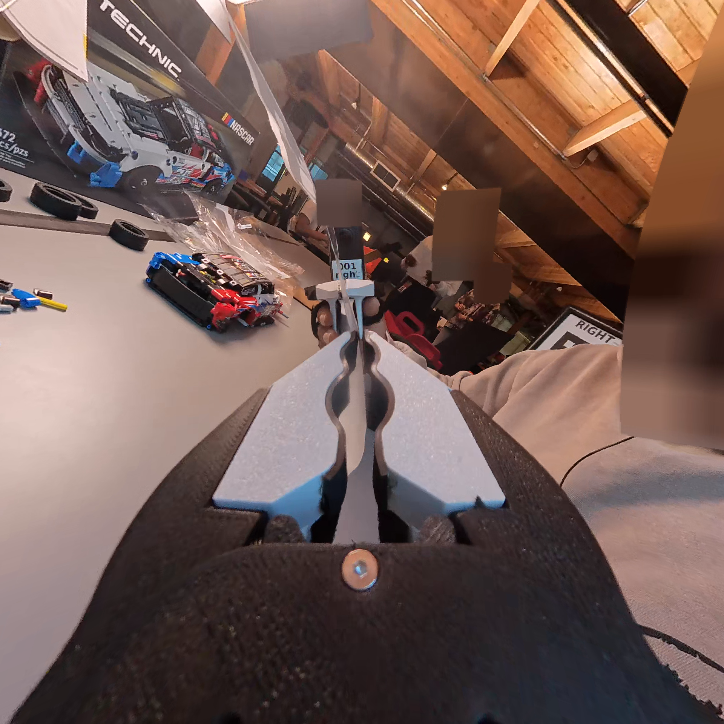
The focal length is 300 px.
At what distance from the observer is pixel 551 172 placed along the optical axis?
357.2 centimetres

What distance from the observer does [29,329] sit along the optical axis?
0.736 feet

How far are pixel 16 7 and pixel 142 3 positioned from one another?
0.701 feet

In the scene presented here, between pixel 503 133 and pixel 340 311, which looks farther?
pixel 503 133

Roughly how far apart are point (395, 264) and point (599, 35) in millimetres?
2503

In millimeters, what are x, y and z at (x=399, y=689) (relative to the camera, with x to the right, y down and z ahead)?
(5, 42, 39)

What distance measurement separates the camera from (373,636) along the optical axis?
1.70 inches

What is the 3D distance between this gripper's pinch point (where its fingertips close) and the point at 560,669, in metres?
0.128

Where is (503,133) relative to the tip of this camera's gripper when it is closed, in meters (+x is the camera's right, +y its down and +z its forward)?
(1.622, -2.598, 3.317)

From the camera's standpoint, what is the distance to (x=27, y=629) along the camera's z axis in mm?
118

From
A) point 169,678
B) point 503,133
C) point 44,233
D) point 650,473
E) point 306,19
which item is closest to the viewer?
point 169,678

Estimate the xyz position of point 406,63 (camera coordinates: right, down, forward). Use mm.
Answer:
(486, -3249, 3307)

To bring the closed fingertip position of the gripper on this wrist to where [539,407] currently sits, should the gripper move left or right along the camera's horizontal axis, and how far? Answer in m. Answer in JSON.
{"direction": "right", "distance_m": 0.214}

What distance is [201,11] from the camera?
0.467 meters

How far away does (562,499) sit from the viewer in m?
0.065

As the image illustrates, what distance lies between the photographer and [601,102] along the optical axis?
2.950 metres

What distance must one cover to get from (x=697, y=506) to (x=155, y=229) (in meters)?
0.790

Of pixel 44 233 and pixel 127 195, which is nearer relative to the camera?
pixel 44 233

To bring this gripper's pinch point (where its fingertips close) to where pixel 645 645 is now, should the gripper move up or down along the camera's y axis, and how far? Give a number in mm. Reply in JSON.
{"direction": "down", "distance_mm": 57}

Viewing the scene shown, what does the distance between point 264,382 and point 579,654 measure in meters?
0.365

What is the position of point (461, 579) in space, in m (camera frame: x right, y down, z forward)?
(0.016, 0.035, 0.049)

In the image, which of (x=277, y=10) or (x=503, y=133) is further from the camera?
(x=503, y=133)

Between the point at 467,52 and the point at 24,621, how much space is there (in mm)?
4797

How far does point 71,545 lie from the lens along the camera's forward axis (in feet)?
0.474

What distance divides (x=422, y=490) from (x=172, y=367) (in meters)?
0.298

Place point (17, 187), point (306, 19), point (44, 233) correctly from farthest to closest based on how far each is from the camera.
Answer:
point (306, 19) > point (17, 187) > point (44, 233)

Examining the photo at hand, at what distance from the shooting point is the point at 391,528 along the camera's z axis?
0.923 feet
